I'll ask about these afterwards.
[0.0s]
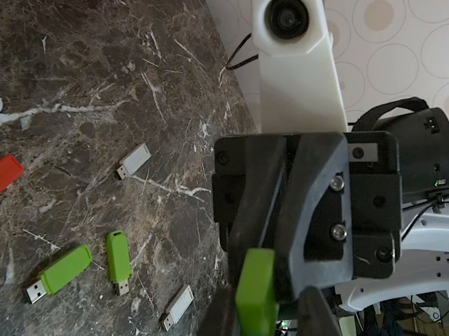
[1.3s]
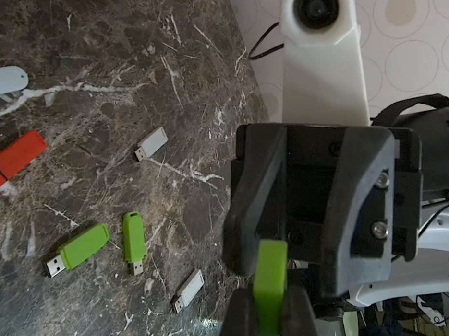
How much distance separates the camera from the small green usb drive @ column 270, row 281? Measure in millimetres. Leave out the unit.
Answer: 91
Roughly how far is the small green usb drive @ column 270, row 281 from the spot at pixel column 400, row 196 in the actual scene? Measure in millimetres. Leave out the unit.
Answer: 114
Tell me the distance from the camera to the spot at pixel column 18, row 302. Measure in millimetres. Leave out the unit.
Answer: 258
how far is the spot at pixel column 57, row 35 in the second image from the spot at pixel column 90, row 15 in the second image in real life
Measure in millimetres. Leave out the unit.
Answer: 49
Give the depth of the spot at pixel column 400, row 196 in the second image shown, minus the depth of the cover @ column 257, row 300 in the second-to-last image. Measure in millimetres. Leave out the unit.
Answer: 78
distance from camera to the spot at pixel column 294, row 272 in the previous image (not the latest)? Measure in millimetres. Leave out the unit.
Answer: 100
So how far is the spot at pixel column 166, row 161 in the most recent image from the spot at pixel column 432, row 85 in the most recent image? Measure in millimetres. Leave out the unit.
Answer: 575
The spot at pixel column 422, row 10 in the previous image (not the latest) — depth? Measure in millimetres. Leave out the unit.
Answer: 567
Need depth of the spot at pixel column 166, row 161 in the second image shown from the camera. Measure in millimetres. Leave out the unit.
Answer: 409
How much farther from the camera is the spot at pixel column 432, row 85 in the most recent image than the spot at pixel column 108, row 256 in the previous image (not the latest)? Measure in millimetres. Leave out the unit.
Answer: 281
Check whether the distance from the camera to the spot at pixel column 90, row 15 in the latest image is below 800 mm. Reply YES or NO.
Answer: YES
